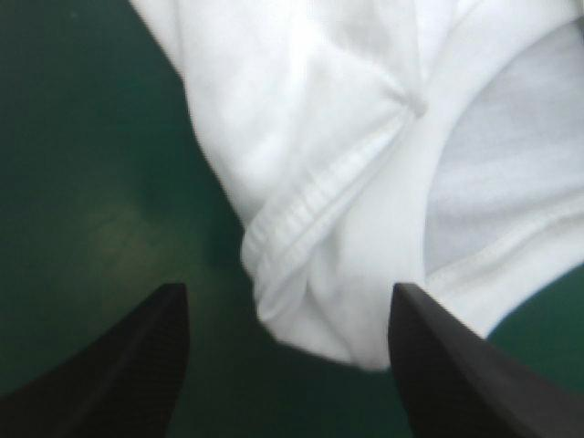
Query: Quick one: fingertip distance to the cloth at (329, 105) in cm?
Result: 5.6 centimeters
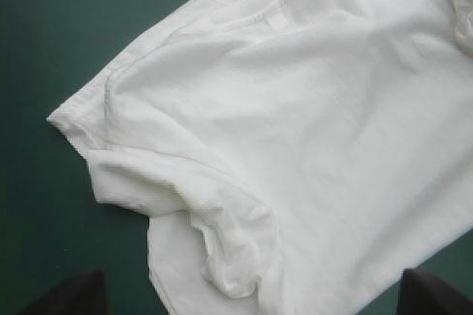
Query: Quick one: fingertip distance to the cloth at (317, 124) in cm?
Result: 29.7 centimeters
